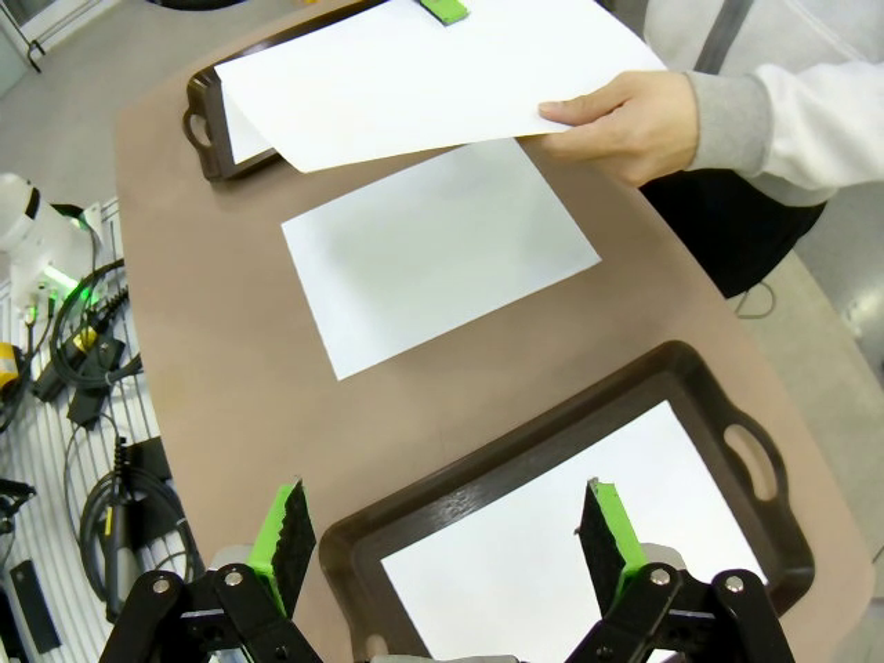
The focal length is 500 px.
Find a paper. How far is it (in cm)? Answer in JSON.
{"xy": [431, 247], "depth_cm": 52.0}
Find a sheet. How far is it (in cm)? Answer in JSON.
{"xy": [499, 583], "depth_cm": 39.2}
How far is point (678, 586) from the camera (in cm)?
9.8
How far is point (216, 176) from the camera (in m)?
0.559
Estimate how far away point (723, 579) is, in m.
0.095
